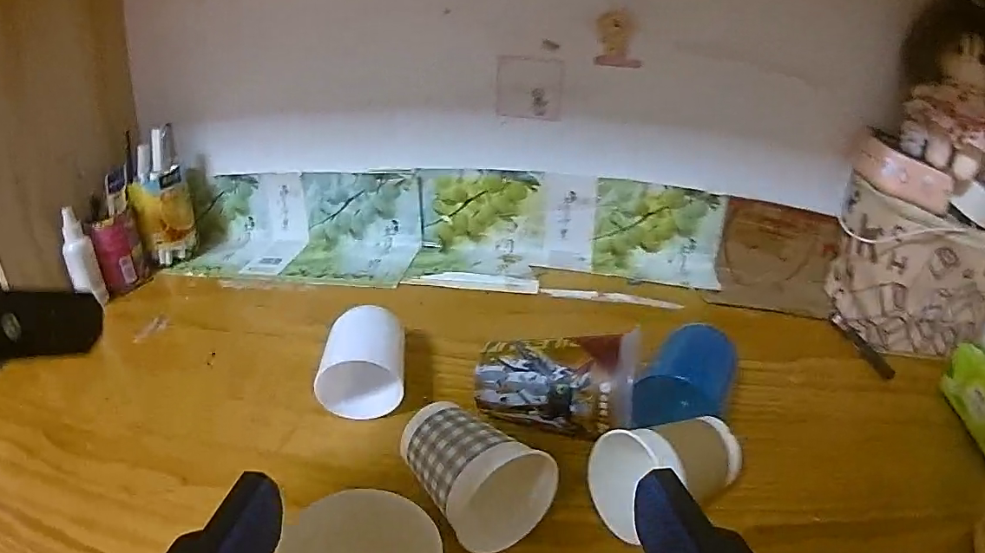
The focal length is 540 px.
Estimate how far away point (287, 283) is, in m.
0.60
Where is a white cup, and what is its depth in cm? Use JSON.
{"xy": [362, 362], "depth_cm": 39.0}
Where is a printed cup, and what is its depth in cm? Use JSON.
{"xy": [543, 384], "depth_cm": 35.7}
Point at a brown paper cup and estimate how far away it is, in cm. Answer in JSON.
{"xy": [699, 453], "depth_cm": 29.5}
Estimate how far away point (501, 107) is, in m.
0.56
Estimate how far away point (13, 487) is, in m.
0.32
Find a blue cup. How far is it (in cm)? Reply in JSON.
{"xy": [687, 384], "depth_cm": 34.6}
